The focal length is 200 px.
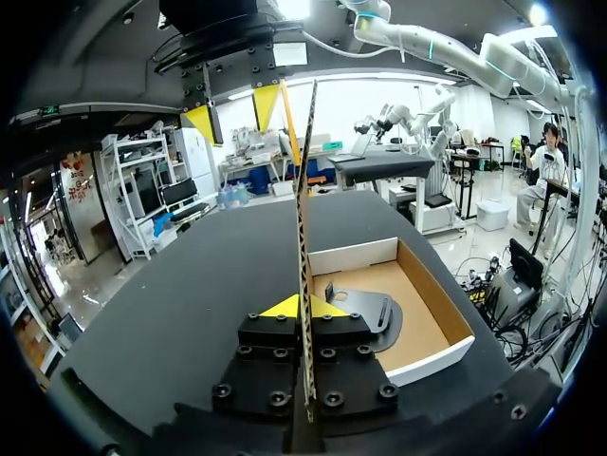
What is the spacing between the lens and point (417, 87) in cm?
145.0

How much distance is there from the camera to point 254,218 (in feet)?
1.971

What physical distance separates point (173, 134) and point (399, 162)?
13.270 feet

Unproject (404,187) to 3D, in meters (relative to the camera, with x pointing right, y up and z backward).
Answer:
(1.141, 0.410, -2.079)

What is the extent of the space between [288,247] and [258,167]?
4.344 m

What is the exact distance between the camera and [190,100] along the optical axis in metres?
0.118

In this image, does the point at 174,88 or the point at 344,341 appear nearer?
the point at 344,341

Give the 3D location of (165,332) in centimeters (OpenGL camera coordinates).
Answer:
(-20.2, -15.8, -20.6)

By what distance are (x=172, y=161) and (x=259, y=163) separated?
193.3 cm

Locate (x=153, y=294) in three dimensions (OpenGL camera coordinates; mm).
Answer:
(-301, -140, -295)

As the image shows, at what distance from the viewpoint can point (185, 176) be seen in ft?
11.283

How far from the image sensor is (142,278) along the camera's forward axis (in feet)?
1.155

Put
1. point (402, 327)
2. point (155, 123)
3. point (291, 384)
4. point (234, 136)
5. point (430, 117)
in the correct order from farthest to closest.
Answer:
1. point (234, 136)
2. point (155, 123)
3. point (430, 117)
4. point (402, 327)
5. point (291, 384)

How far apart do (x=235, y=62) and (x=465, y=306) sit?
501.8cm

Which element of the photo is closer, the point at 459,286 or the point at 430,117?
the point at 459,286

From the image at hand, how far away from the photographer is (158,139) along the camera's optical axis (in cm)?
256.8

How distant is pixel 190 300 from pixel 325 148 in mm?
4534

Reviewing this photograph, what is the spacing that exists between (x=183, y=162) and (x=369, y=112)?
428.9 cm

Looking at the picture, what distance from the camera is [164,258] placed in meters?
0.438

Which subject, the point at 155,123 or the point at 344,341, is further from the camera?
the point at 155,123

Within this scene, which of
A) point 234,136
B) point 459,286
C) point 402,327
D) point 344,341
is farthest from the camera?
point 234,136

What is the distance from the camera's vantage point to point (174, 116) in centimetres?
368.3

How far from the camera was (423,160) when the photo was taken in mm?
1222
